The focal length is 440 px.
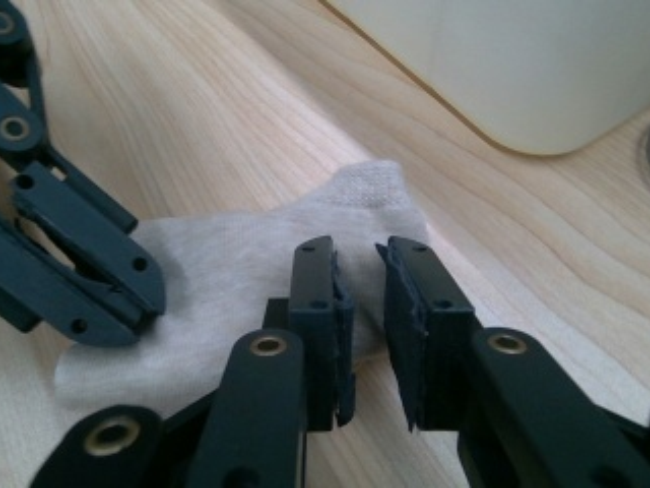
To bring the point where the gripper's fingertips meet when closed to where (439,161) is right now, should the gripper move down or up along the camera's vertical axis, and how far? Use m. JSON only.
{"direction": "up", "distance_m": 0.036}

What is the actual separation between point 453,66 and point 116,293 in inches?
5.25

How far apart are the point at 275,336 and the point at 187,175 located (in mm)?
106

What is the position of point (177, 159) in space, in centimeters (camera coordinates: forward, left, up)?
(16.2, 5.4, 3.1)

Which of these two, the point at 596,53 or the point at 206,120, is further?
the point at 206,120

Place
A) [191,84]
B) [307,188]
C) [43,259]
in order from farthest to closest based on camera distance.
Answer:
[191,84], [307,188], [43,259]

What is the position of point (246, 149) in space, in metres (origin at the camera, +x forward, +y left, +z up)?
(0.164, 0.029, 0.035)

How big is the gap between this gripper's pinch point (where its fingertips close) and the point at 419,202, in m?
0.050

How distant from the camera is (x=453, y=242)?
0.142 m

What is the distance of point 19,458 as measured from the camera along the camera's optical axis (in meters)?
0.110

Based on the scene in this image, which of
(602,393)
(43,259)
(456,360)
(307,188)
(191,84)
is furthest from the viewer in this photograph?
(191,84)

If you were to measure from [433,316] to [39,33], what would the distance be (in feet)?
0.755

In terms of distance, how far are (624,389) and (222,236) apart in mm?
113

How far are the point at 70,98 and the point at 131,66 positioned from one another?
29 millimetres

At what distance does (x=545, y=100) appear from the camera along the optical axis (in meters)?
0.136

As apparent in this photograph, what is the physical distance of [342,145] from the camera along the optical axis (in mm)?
165

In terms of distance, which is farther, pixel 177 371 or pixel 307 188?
pixel 307 188

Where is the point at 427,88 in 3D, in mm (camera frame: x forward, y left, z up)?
(180, -42, 64)

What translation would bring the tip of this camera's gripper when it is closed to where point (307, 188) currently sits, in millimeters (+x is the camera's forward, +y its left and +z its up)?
(42, 14, 26)

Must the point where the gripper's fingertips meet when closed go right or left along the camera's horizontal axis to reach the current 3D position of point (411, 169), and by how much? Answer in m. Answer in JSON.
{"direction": "right", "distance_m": 0.023}

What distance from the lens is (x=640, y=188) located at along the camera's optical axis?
0.153 meters

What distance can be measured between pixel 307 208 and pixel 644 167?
0.438 ft

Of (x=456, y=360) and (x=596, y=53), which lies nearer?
(x=456, y=360)

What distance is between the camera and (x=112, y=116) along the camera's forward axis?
0.571 ft

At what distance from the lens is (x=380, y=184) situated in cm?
9.8

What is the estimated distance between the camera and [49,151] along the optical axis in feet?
0.319

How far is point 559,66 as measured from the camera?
12.6cm
